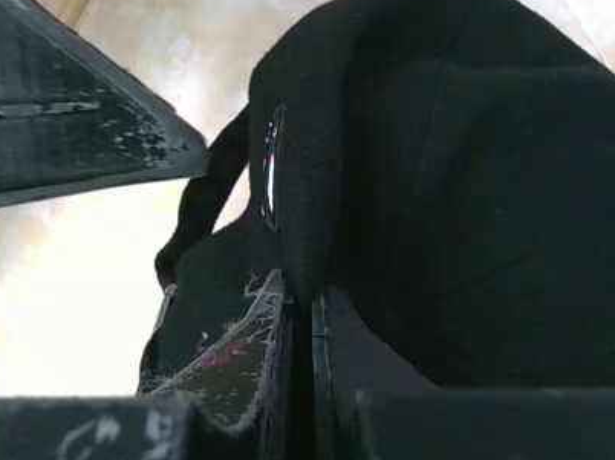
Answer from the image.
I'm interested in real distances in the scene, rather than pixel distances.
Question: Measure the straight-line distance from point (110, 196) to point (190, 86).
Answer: 98 millimeters.

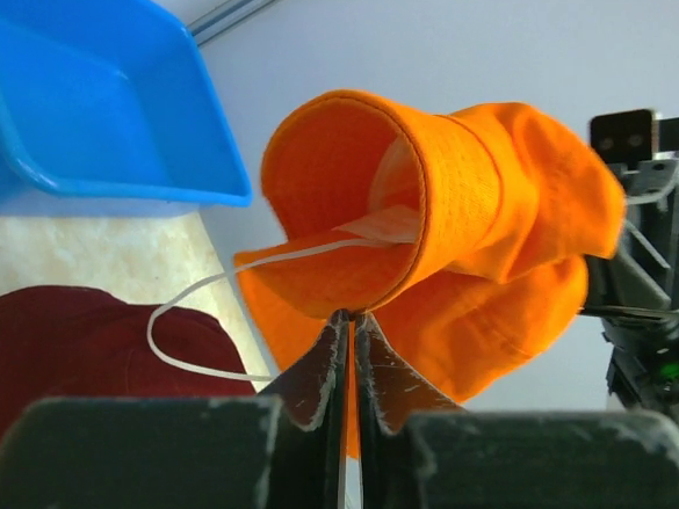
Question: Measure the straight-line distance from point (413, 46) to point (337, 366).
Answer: 725 millimeters.

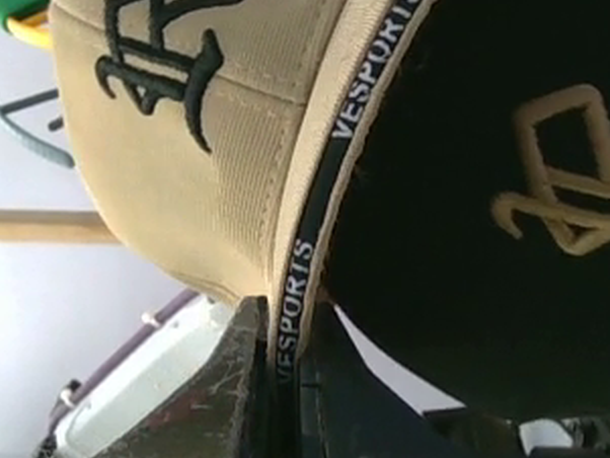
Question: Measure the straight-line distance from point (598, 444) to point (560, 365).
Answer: 461 millimeters.

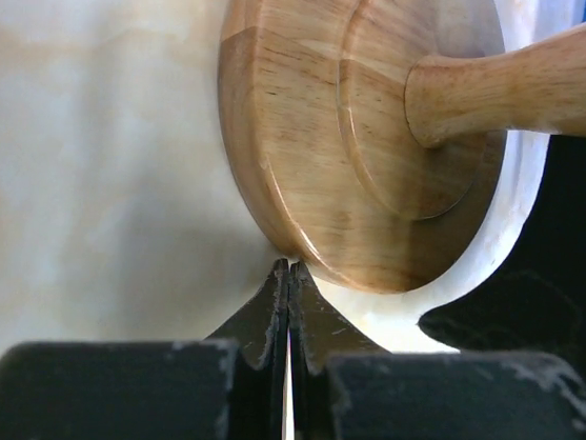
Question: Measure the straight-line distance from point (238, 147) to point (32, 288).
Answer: 70 millimeters.

